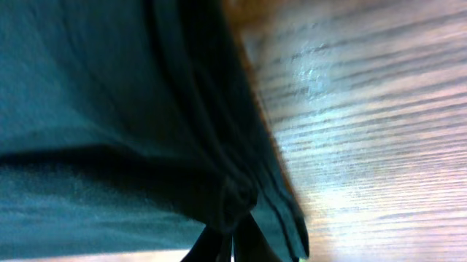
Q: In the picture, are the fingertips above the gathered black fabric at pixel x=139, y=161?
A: No.
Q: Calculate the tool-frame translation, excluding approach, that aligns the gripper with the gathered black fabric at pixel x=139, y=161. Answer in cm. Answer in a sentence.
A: The in-plane displacement from the gripper axis to the gathered black fabric at pixel x=139, y=161 amounts to 3.6 centimeters left and 2.2 centimeters up.
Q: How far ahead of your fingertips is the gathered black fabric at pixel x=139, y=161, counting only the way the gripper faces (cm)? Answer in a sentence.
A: Along the tool axis, the gathered black fabric at pixel x=139, y=161 sits beyond the tool tip by 0.7 centimeters.
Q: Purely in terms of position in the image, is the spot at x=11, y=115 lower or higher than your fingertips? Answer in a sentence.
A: The spot at x=11, y=115 is higher in the image.
